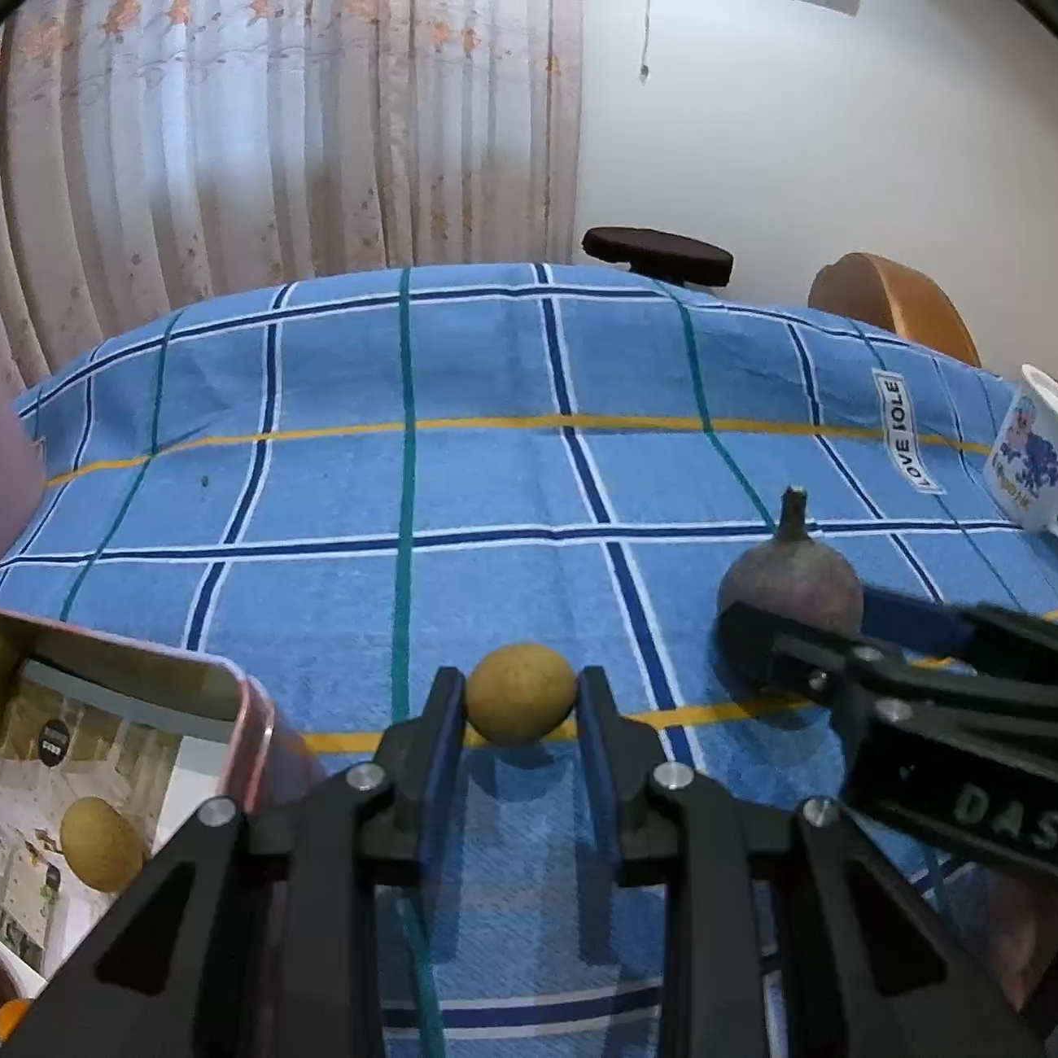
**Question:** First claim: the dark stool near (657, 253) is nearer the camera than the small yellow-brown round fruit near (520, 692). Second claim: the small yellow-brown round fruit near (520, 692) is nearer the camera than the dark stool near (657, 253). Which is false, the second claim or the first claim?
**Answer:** the first claim

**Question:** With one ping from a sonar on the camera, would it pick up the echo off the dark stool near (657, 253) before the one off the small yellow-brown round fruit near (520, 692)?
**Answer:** no

